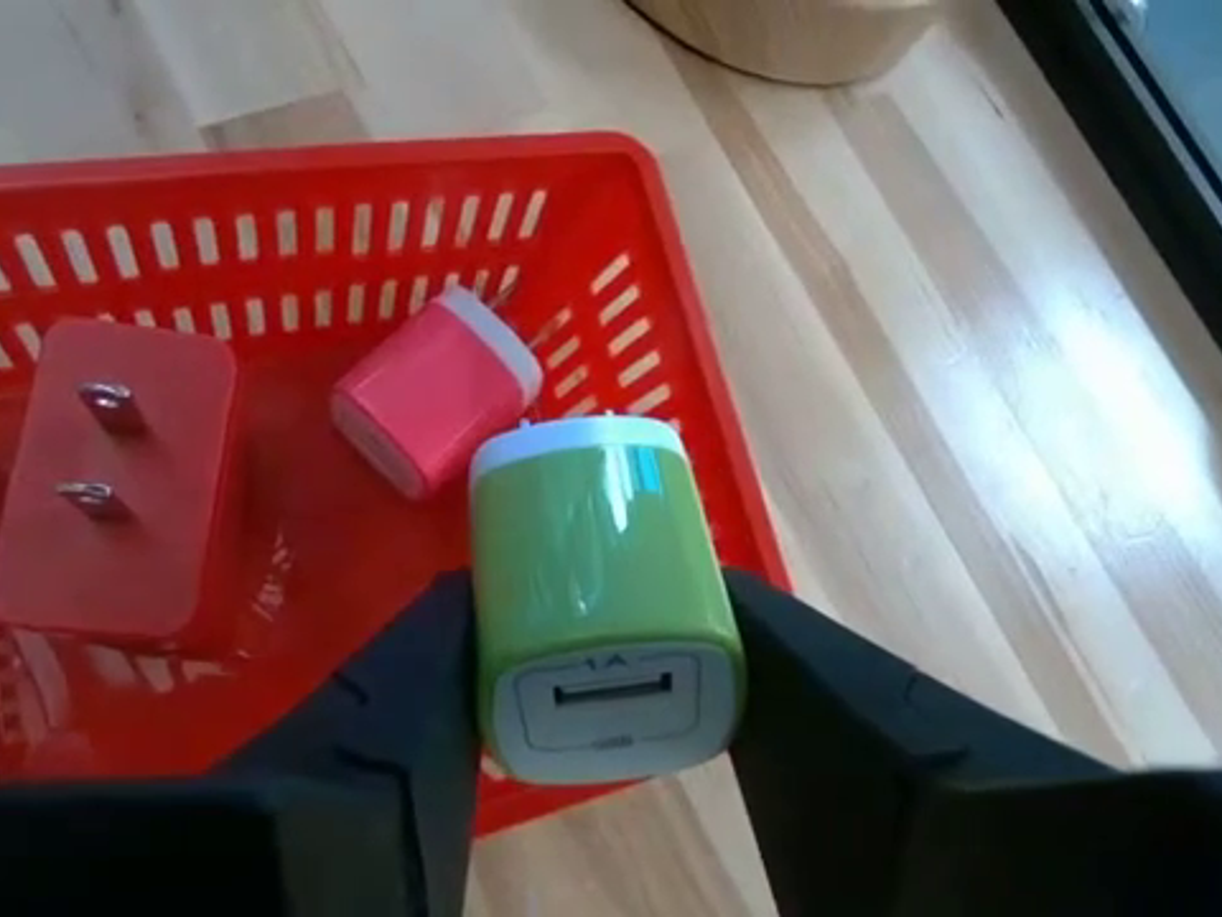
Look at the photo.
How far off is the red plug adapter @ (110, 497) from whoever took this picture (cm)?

11.6 centimetres

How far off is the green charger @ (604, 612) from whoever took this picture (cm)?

8.1 centimetres

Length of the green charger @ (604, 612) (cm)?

4.1 centimetres

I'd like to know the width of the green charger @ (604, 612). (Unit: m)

0.027 metres

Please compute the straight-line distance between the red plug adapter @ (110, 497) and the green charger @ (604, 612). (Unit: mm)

76 millimetres

